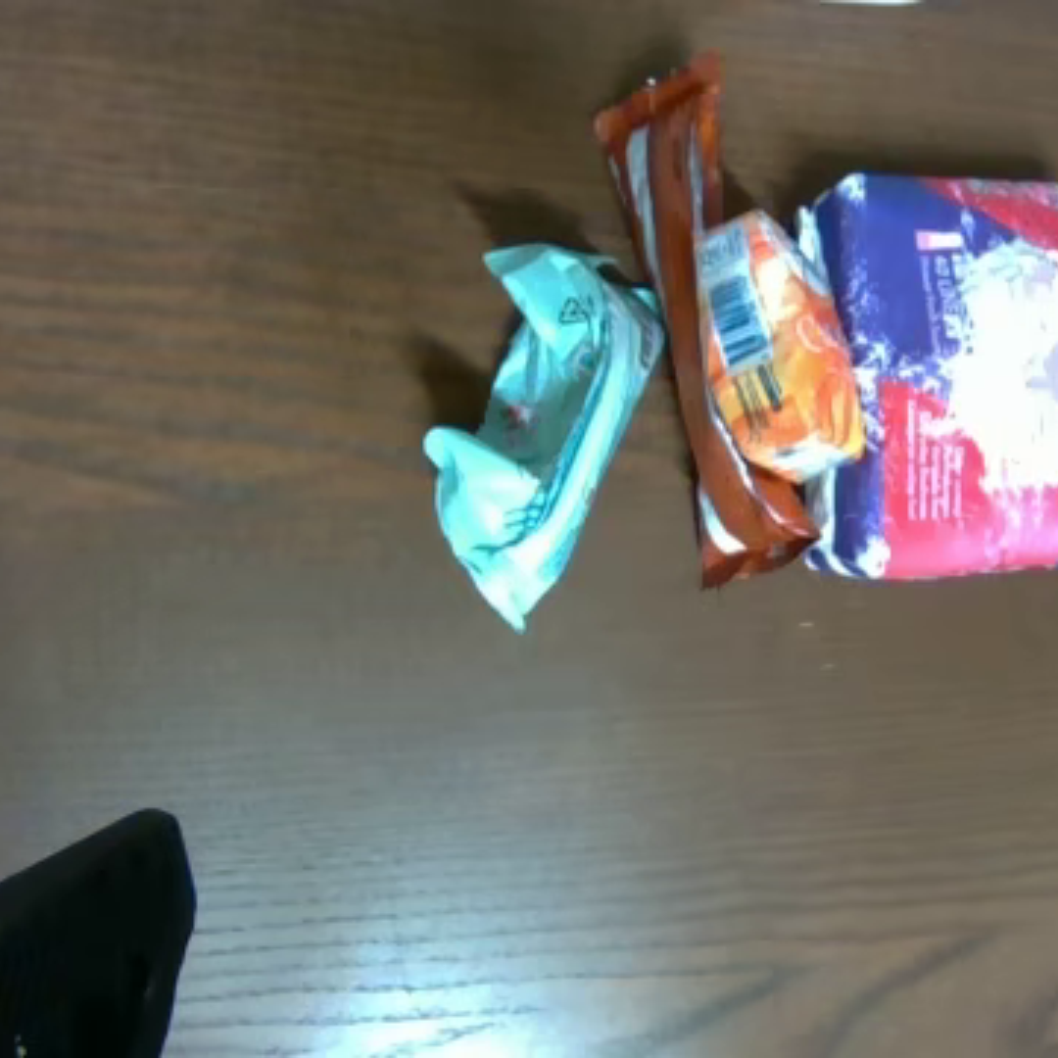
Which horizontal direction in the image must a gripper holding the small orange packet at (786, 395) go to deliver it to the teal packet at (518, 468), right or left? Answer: left
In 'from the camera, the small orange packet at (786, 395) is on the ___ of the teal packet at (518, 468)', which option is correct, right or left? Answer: right
